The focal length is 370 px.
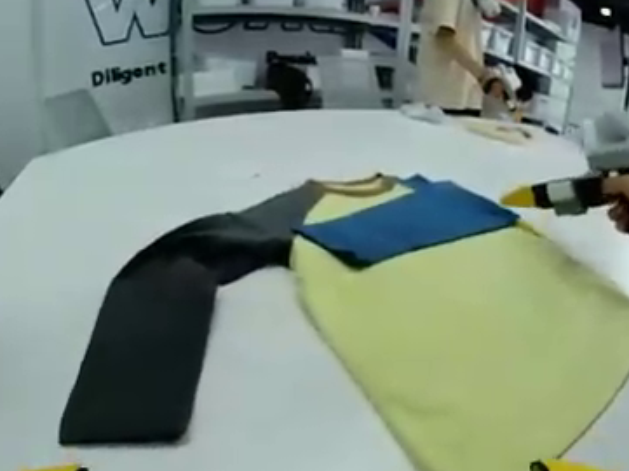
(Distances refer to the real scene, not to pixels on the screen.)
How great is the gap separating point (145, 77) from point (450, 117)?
199.9cm

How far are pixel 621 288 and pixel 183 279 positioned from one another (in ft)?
1.61

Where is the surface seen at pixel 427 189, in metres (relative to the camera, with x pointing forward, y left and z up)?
(0.529, -0.166, 0.072)

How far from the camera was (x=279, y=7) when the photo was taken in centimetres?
190.6

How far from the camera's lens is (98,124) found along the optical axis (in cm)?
177.2

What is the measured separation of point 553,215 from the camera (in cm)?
52.2

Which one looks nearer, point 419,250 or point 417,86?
point 419,250

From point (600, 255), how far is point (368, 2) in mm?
3042

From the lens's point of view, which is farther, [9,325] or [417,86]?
[417,86]

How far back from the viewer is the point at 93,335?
0.793 feet

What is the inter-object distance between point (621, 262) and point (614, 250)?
0.135 feet

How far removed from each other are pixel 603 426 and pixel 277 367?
24.3cm

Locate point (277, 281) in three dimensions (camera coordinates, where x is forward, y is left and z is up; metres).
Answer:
(0.315, 0.031, -0.039)

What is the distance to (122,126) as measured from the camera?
2265mm

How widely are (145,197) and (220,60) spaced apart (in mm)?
1995

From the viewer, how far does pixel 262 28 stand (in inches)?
98.08

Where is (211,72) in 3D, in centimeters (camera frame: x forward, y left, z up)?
(193.2, 57.4, 95.8)

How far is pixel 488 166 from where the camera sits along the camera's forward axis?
0.73 m

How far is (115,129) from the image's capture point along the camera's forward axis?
2.25 m

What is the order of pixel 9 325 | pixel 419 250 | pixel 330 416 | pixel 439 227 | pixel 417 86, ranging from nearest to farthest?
pixel 330 416
pixel 9 325
pixel 419 250
pixel 439 227
pixel 417 86

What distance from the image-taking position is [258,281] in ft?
1.03

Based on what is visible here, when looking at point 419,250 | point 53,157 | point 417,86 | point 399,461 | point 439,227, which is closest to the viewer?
point 399,461

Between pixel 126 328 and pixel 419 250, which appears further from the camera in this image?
pixel 419 250
